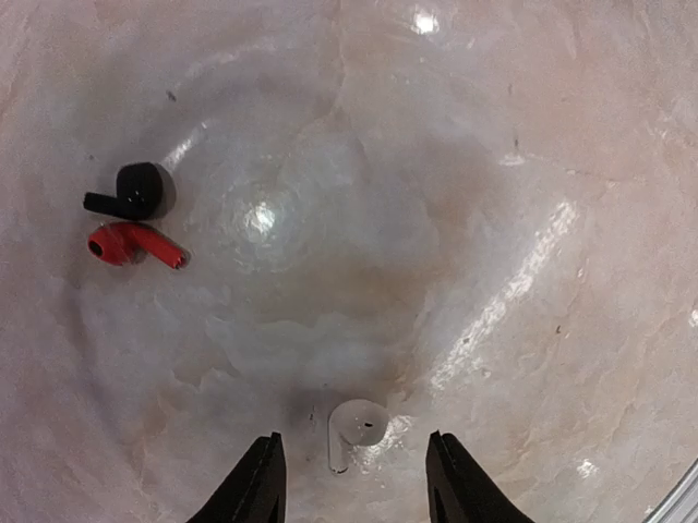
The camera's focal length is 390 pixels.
### Should a person facing the camera turn right to look at the red earbud at (115, 244)?
yes

### Rejecting the object shown lower in the frame, which of the black earbud at (139, 180) or the white earbud at (360, 420) would be chosen?
the black earbud

### Is the red earbud at (115, 244)'s center x pixel coordinate less than the white earbud at (360, 420)'s?
yes

### If the white earbud at (360, 420) were pushed straight toward the black earbud at (139, 180), which way would it move from the camera's view, left or right?
left

